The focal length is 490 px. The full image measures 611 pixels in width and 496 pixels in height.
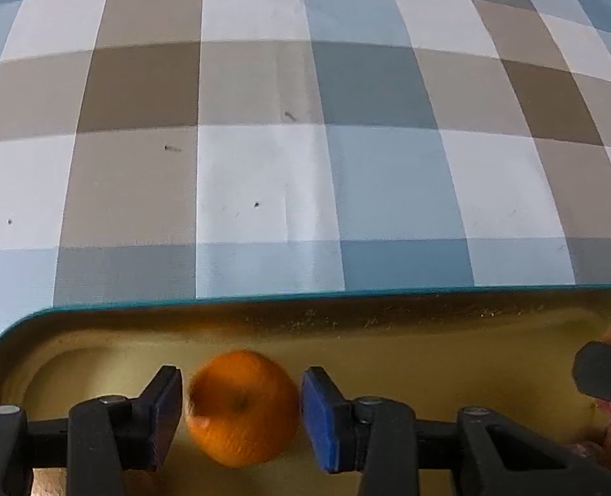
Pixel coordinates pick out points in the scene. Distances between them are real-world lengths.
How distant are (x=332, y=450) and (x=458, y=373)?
0.368 ft

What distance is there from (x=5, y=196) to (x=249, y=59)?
0.150 m

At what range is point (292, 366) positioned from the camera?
19.0cm

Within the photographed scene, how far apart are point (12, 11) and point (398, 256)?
0.292 meters

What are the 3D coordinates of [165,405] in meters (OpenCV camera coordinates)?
(-0.035, 0.040, 0.115)

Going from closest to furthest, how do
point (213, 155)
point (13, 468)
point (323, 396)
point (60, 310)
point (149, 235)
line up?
1. point (13, 468)
2. point (323, 396)
3. point (60, 310)
4. point (149, 235)
5. point (213, 155)

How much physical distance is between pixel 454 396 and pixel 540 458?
0.396 ft

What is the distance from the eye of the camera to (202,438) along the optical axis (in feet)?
0.508

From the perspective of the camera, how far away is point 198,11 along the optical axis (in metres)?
0.269

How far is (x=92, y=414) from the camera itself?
0.088 metres

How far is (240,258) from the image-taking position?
20.9 cm

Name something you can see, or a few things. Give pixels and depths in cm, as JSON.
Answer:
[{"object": "tangerine", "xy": [241, 407], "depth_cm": 15.4}]

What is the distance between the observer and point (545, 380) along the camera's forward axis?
204mm

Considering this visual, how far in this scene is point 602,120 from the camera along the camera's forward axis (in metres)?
0.282

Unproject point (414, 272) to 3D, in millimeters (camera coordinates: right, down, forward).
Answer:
(50, 11, 218)

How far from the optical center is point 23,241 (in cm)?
19.8

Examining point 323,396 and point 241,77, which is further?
point 241,77

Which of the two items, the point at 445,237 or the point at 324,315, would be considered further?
the point at 445,237
